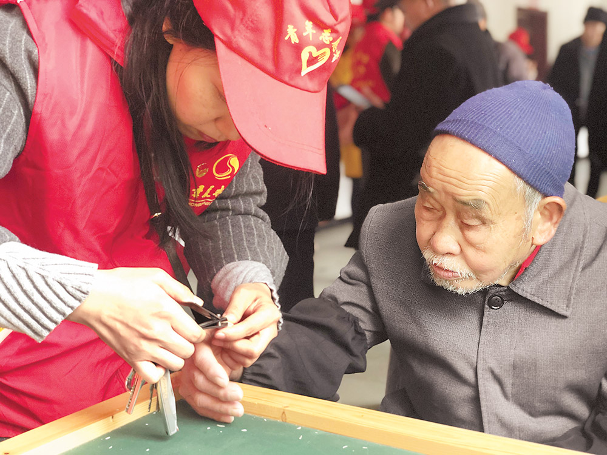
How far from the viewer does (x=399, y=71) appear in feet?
7.25

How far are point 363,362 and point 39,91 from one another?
790mm

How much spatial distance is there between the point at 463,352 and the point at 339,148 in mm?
1203

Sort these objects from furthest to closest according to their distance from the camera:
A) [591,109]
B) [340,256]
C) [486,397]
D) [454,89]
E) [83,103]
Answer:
[340,256] > [591,109] > [454,89] > [486,397] > [83,103]

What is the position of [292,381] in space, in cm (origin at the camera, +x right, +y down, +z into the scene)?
(-2, 29, 122)

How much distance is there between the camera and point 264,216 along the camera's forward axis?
54.7 inches

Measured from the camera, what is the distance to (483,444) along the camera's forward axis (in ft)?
2.90

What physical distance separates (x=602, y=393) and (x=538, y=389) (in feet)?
0.37

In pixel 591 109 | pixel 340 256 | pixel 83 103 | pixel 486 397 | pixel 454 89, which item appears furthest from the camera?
pixel 340 256

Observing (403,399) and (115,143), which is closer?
(115,143)

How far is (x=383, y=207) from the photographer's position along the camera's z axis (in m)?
1.43

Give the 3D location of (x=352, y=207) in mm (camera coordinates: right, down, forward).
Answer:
(318, -127, 4148)

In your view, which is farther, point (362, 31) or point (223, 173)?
point (362, 31)

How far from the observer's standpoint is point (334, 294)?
4.51 ft

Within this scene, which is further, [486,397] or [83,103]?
[486,397]

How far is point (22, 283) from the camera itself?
2.61 feet

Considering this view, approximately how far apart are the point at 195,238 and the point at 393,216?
429 mm

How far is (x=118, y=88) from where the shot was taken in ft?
3.40

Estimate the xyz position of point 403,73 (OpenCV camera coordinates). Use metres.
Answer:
(0.34, -0.52, 2.19)

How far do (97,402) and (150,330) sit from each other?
1.27ft

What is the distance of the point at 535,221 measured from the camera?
117 centimetres

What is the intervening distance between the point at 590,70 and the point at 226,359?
261 cm

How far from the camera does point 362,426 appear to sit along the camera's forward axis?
37.3 inches
